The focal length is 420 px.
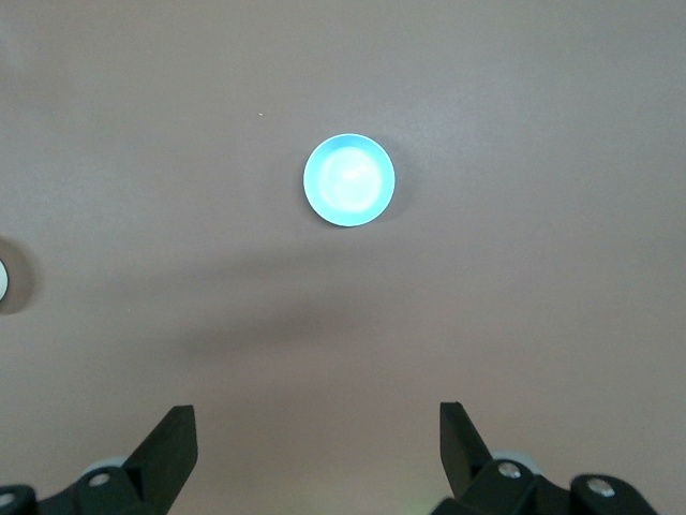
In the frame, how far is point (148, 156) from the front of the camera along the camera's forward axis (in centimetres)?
59.3

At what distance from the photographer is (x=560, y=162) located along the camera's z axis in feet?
1.900

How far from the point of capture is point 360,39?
0.559 metres

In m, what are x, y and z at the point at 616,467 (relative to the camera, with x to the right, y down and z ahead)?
(0.432, 0.332, 0.655)

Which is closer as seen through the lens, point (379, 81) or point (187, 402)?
point (379, 81)

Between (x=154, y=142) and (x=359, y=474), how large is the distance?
1.970 feet

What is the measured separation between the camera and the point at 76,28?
22.28 inches

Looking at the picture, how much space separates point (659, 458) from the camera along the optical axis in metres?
0.651

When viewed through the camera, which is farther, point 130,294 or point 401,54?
point 130,294

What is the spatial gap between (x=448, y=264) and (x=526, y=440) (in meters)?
0.313

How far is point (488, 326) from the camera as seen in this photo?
622 mm

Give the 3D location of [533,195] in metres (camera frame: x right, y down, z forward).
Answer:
(0.267, -0.090, 0.588)

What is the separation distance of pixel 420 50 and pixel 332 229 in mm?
271

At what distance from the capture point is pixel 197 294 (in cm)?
62.5

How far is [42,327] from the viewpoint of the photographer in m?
0.641

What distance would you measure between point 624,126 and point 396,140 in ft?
1.037

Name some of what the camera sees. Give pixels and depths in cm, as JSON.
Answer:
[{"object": "blue bowl", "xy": [348, 179], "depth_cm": 58.0}]

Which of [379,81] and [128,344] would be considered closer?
[379,81]
